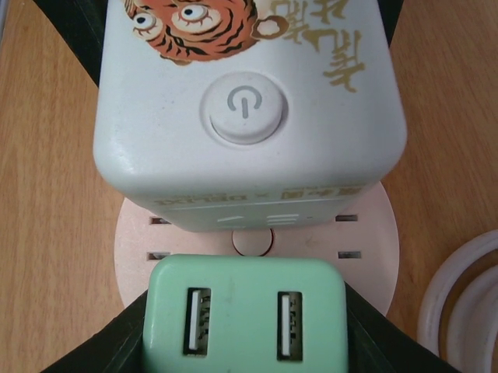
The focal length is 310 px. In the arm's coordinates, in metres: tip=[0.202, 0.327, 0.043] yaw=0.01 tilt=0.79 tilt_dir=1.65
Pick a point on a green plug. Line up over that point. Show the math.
Green plug: pixel (243, 311)
Spot straight below the gripper: (248, 292)
Error right in the picture: about 0.002 m
Error up in the picture: about -0.003 m
Picture right, in the arm's axes = (cos(yaw), sin(yaw)) = (cos(0.01), sin(0.01)) = (1.000, 0.010)
Picture up, in the arm's axes = (-sin(yaw), cos(yaw)) = (-0.010, 1.000)
Move = error right * picture right + error up * picture up = 0.002 * (1.000, 0.010) + (-0.003) * (-0.010, 1.000) = (0.002, -0.003) m
New position = tip + move = (0.202, 0.327) + (0.002, -0.003) = (0.204, 0.324) m
Distance to move = sqrt(0.002^2 + (-0.003)^2) = 0.004 m
Lined up to begin with (within 0.02 m)? 0.004 < 0.02, so yes
